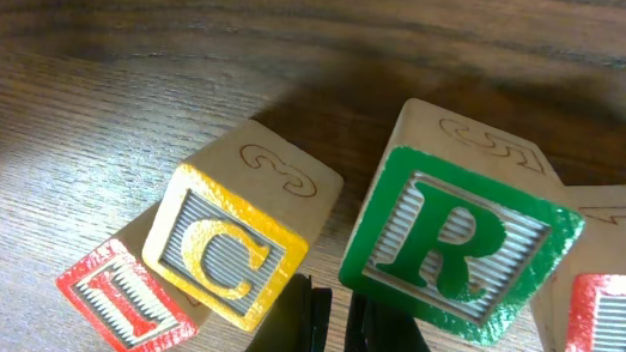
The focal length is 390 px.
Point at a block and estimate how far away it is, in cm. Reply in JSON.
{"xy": [467, 228], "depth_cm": 6.1}
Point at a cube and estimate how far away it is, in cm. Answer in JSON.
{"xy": [145, 316], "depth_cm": 9.2}
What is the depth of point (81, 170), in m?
0.122
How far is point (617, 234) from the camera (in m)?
0.066
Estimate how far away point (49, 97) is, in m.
0.115
